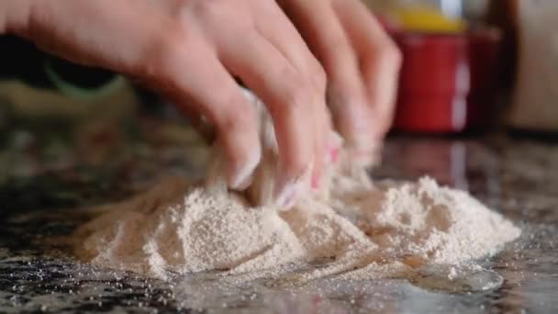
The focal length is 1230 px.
Question: Give the true size of the pile of flour at (295, 233) along its longest axis. (in mm)
Answer: 189 mm

Question: How wide must the gripper open to fit around the red cup (mm)?
Answer: 99 mm

Question: Estimate, in the real 3D scene, the distance from the pile of flour at (295, 233) to the red cup at (445, 82). (in mm)
Answer: 459 mm

